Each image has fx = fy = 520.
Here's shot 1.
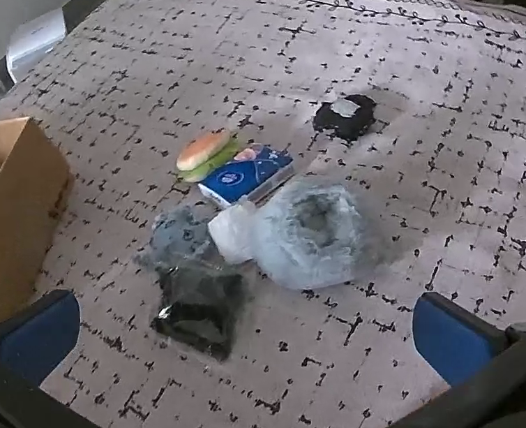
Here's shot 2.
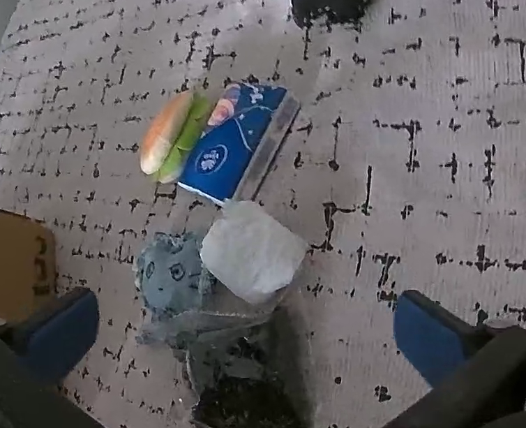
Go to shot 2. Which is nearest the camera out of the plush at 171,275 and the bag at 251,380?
When the plush at 171,275 and the bag at 251,380 are compared by distance to the camera, the closer is the bag.

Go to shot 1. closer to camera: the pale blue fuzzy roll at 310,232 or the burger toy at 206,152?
The pale blue fuzzy roll at 310,232 and the burger toy at 206,152 differ in depth, and the closer of them is the pale blue fuzzy roll.

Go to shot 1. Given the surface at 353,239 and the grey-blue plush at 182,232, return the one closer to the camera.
Between the surface at 353,239 and the grey-blue plush at 182,232, the one more in the foreground is the surface at 353,239.

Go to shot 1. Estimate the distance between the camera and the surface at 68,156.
The surface at 68,156 is at a depth of 55.1 centimetres.

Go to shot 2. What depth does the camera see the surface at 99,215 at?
Measured from the camera, the surface at 99,215 is 37.1 centimetres away.

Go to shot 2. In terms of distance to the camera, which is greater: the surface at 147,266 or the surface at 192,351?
Given the surface at 147,266 and the surface at 192,351, the farther one from the lens is the surface at 147,266.

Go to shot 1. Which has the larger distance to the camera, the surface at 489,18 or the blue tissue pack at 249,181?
From the camera's viewpoint, the farther of the surface at 489,18 and the blue tissue pack at 249,181 is the surface at 489,18.

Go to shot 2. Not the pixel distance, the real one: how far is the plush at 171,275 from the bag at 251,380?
distance from the plush at 171,275 to the bag at 251,380 is roughly 7.5 centimetres

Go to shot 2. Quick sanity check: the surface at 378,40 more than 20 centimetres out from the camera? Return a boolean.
true

